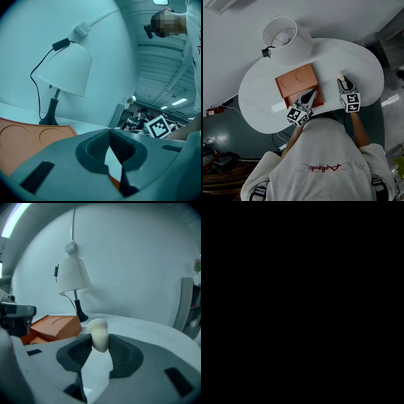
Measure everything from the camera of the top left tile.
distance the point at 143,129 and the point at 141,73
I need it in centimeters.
255.6 centimetres.

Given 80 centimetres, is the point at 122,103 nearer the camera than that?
Nope.

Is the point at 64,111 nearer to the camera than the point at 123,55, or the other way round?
The point at 64,111.

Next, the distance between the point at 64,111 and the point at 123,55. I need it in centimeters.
95.0 centimetres.

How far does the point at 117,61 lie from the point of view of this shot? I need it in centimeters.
64.6 centimetres.

